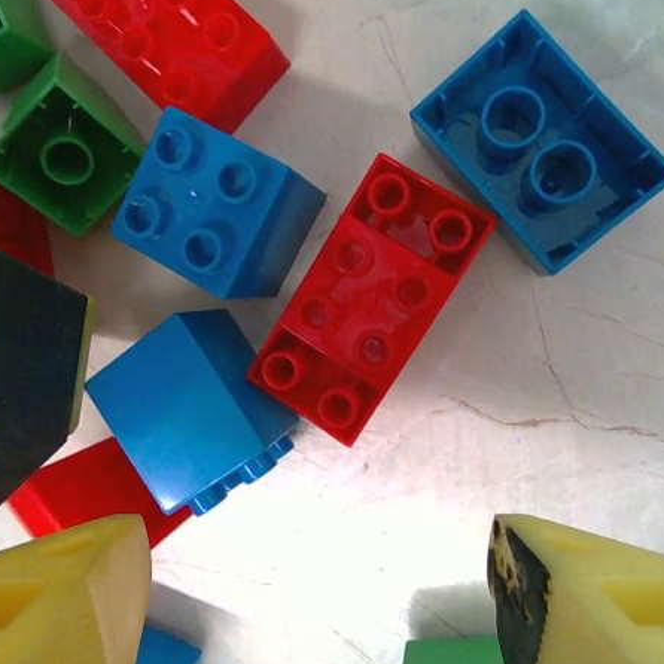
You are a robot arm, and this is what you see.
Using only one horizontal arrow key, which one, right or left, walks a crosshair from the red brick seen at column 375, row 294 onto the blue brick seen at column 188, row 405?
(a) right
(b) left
(b) left
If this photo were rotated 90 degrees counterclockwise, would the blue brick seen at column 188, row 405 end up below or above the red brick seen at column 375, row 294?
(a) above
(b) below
(b) below
